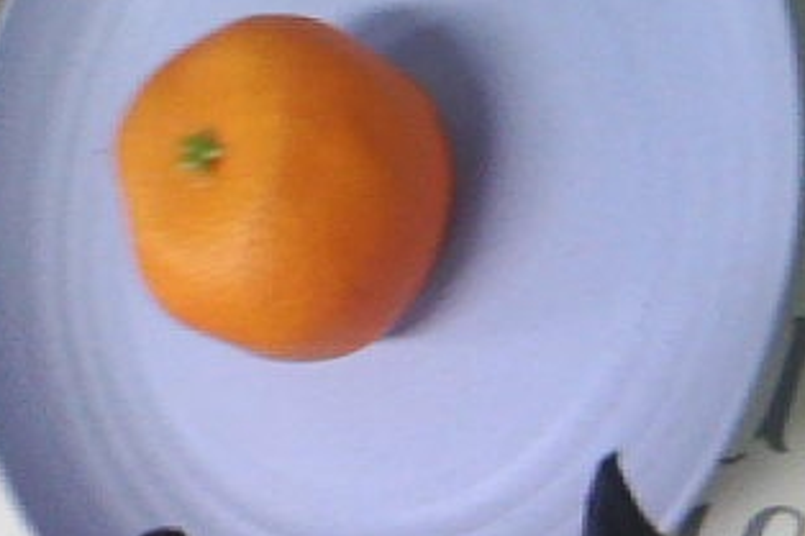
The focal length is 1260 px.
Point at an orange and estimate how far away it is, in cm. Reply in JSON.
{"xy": [285, 165], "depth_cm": 23.4}
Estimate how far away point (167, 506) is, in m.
0.309
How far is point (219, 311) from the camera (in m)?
0.247
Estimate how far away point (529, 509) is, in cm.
26.0
